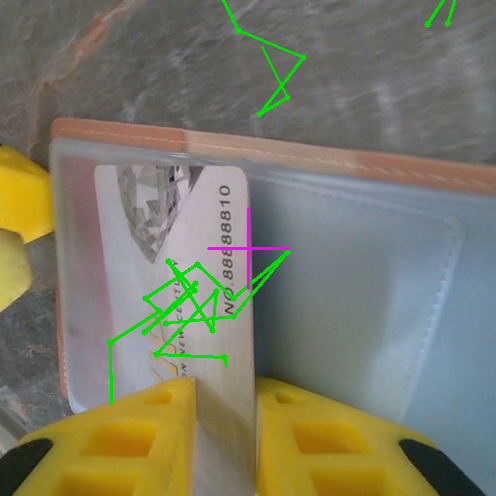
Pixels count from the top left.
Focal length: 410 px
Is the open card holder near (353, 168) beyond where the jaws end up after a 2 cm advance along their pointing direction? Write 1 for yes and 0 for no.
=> 0
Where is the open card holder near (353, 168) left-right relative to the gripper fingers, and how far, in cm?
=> Right 2.5 cm
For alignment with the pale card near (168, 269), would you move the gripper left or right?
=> Left
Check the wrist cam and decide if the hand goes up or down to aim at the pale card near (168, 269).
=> Up
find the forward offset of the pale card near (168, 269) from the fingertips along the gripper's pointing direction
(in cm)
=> 1.1 cm
